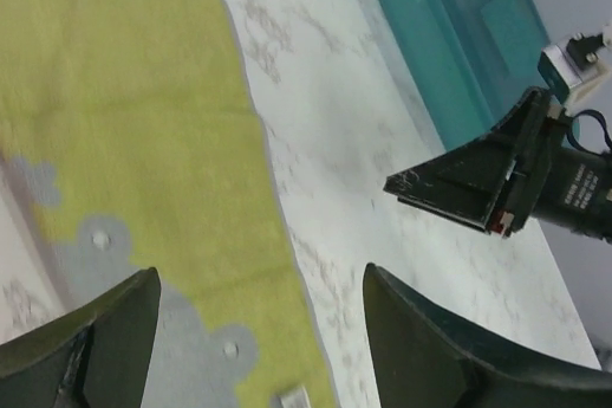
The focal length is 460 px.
jaw tip to the white label at [295, 403] distance	12.0 inches
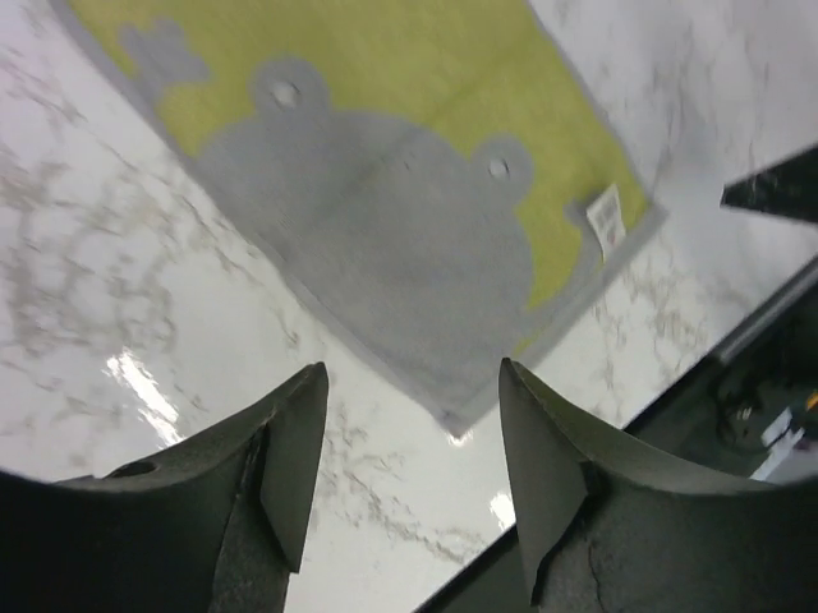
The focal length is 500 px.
jaw tip to the white label at [603, 213] distance	10.8 inches
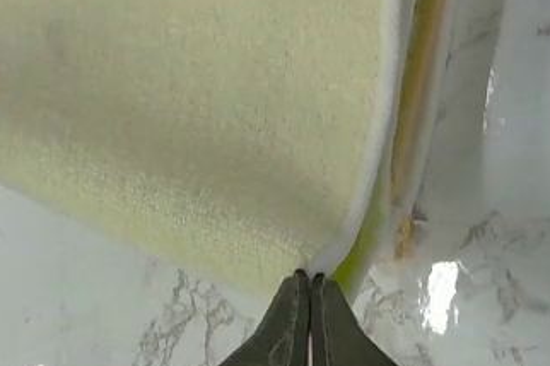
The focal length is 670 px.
jaw tip to the cream-yellow towel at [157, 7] distance	4.3 inches
